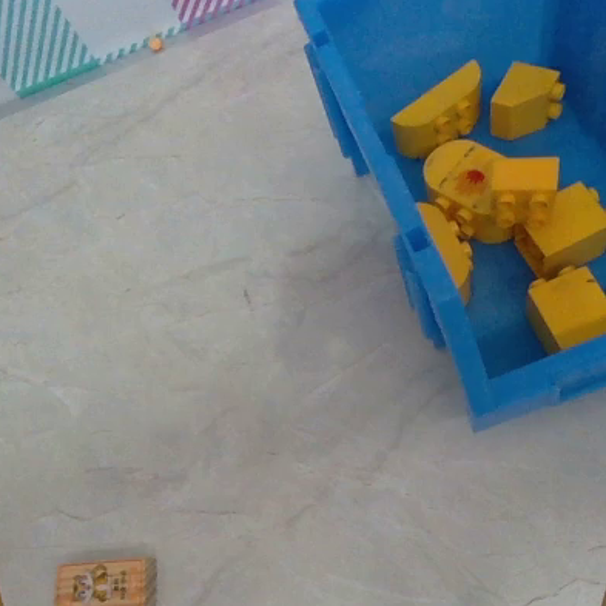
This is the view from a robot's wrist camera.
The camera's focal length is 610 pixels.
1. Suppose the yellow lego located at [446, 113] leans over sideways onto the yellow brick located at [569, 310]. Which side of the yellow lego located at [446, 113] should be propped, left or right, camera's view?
Right.
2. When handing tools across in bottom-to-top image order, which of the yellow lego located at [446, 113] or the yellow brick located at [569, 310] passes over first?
The yellow brick.
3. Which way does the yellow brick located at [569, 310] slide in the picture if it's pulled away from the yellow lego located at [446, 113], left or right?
Right.
